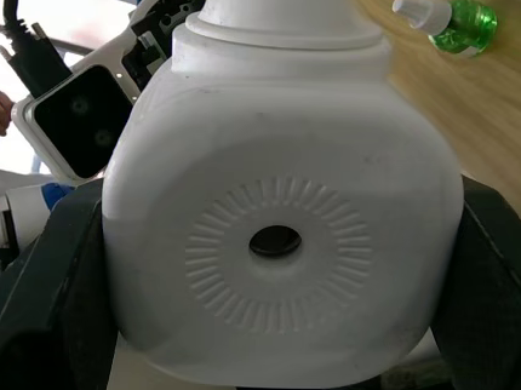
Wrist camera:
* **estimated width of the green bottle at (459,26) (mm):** 39
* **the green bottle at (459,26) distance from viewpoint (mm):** 358
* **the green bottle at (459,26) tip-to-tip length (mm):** 63
